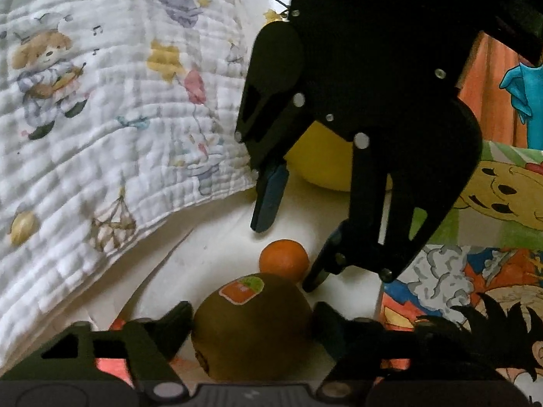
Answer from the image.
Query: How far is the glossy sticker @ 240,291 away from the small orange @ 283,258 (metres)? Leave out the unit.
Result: 0.059
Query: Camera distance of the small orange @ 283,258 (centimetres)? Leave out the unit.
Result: 18.7
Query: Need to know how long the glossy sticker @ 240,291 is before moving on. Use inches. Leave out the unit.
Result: 0.8
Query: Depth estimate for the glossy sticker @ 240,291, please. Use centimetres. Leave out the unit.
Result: 13.5
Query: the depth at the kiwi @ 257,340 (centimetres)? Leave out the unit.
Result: 12.1
